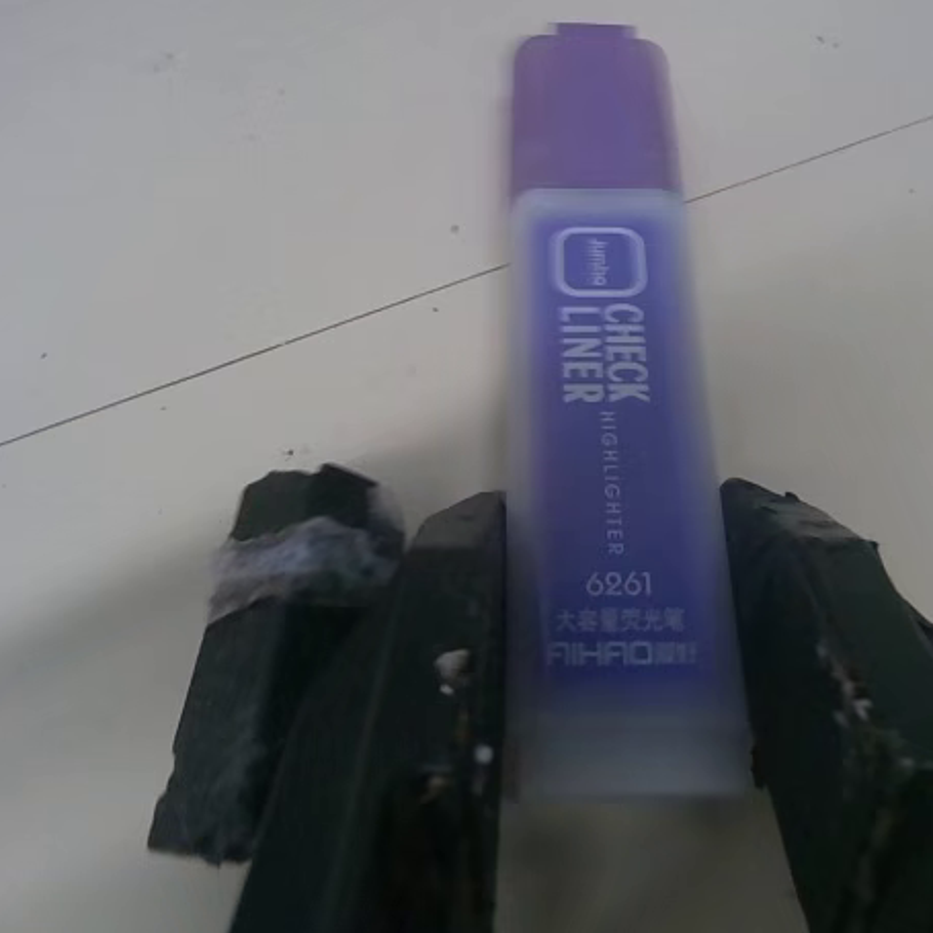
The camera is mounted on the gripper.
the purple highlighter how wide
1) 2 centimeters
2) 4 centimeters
1)
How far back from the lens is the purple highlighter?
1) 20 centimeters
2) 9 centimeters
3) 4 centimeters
2)
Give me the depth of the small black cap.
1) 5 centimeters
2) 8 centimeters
2)
